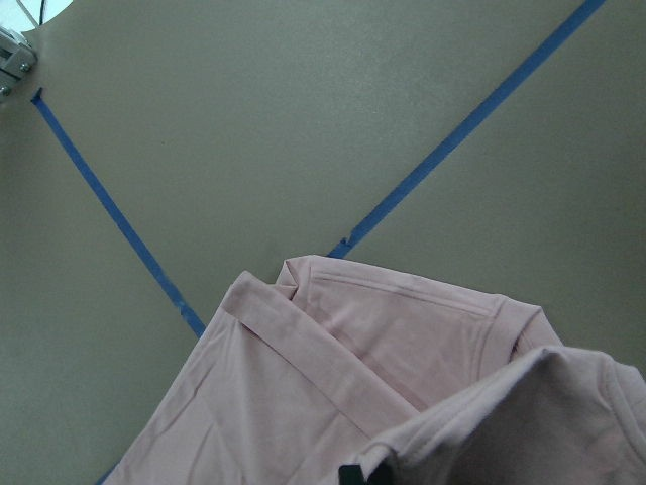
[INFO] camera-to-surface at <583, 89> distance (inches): 12
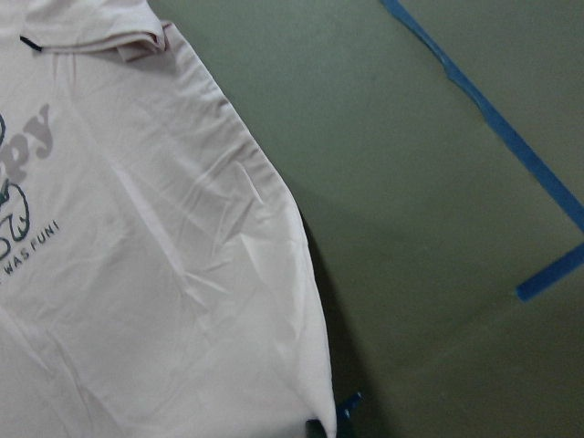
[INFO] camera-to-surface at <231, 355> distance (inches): 12
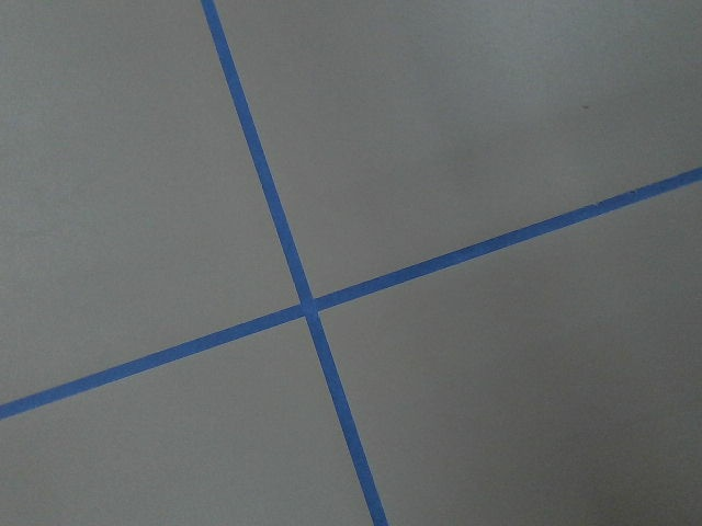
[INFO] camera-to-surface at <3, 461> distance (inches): 15
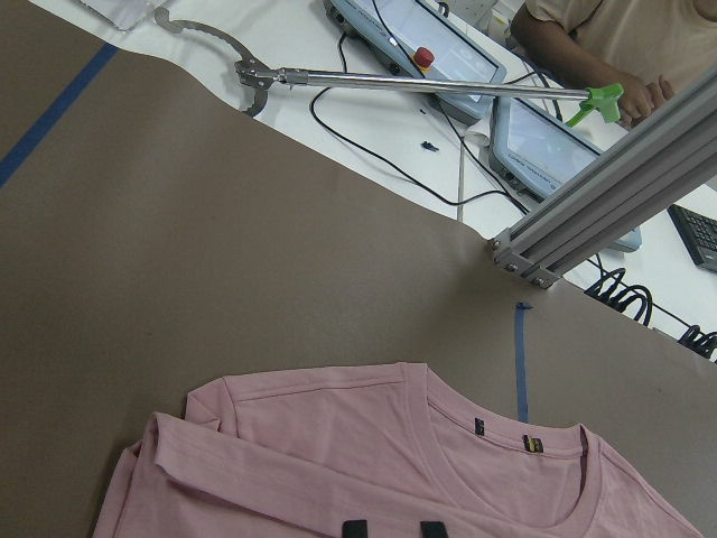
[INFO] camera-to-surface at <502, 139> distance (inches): 31
